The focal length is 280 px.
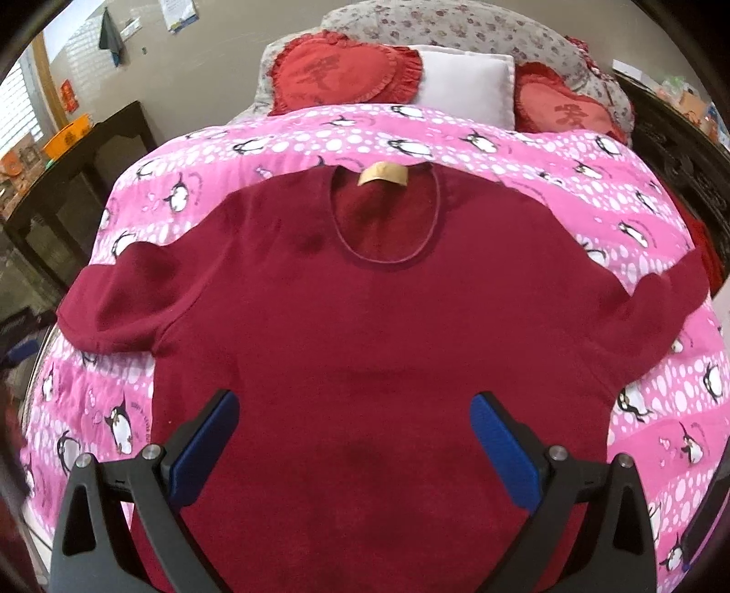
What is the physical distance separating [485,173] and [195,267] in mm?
315

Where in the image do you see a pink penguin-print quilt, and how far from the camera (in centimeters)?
[502, 151], 28.8 centimeters

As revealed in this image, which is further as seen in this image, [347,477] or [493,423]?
[347,477]

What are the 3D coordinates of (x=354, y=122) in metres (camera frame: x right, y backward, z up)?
(0.003, -0.305, 0.247)

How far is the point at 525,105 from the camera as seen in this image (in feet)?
1.65

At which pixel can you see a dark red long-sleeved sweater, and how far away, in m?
[365,329], 0.187 m

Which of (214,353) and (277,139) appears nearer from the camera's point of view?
(214,353)

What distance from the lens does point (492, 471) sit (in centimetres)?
13.4

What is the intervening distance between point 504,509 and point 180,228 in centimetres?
39.8

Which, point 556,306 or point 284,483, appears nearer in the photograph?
point 284,483

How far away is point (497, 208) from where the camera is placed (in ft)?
0.68

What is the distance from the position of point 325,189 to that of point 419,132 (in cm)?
18.5

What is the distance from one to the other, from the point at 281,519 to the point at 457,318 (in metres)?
0.17

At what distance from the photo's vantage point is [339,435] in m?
0.16

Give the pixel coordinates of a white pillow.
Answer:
(466,78)

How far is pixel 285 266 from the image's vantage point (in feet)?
0.74

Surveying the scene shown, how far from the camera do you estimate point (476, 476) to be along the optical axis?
0.14 meters

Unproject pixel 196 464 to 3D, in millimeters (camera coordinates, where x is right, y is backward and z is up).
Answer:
(-50, -70, -49)

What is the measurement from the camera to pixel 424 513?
12.7cm

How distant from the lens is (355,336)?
0.610 feet
